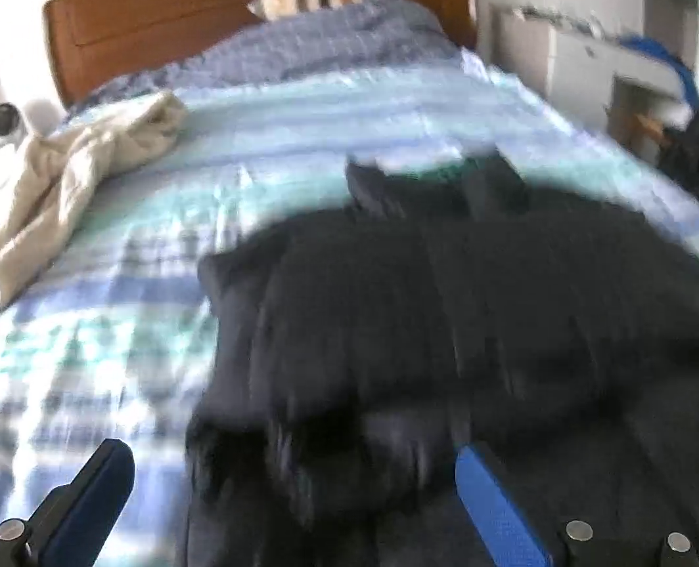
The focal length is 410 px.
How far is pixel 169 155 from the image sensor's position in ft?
2.11

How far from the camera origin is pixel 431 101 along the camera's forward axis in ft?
2.88

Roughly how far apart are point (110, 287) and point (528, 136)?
2.395 ft

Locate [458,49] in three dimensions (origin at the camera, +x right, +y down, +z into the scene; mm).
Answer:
(442, -906, 1345)

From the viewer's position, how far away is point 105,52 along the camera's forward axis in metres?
1.27

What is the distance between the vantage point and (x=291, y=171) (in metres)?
0.53

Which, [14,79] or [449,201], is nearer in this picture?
[449,201]

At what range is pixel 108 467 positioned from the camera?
0.255ft

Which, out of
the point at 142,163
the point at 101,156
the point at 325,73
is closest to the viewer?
the point at 101,156

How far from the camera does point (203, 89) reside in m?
1.14

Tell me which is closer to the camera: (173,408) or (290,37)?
(173,408)

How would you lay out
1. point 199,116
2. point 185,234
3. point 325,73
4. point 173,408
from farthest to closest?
point 325,73, point 199,116, point 185,234, point 173,408

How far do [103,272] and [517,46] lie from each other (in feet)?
6.59

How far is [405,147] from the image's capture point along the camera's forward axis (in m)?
0.62

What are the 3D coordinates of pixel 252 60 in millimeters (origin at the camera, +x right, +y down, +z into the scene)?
(-303, -786, 1231)

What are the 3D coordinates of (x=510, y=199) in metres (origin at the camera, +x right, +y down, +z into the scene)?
(0.172, -0.092, 0.404)

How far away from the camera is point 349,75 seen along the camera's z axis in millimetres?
1113

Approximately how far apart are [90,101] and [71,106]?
18.9 centimetres

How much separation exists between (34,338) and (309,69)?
3.906 feet

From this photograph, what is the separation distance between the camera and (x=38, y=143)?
0.53m

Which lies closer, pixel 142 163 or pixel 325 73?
pixel 142 163

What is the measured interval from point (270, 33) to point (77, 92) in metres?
0.86

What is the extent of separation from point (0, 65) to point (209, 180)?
72.29 inches
